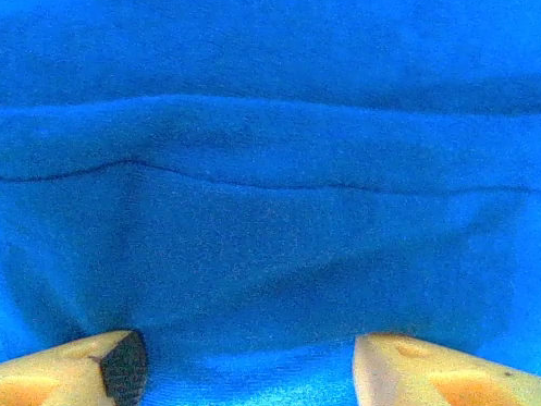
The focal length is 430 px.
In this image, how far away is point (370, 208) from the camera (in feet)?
0.285

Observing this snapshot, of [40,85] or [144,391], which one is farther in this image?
[144,391]

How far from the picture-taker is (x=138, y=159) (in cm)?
7.9

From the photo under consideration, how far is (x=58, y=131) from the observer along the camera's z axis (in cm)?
7.2

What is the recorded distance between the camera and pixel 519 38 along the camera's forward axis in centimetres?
7.5

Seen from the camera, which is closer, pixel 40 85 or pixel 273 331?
pixel 40 85

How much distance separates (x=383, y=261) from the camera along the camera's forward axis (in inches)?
3.60

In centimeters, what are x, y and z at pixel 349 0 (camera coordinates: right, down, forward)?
(1.4, -3.5, 7.3)

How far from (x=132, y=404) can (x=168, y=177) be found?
2.00 inches

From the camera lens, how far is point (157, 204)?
8.2 centimetres

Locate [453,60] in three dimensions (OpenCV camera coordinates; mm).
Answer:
(32, -25, 77)

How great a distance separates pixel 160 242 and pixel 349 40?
51 millimetres

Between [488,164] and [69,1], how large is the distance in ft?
0.273

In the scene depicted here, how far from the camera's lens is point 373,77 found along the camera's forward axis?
0.255 ft

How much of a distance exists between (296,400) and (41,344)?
0.181 feet

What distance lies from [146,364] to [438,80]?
8.3 cm

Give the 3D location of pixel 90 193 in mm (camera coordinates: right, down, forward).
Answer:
(-34, -2, 78)

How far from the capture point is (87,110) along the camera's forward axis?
0.240 ft

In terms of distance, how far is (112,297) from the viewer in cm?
8.5

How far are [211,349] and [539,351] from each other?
0.225ft
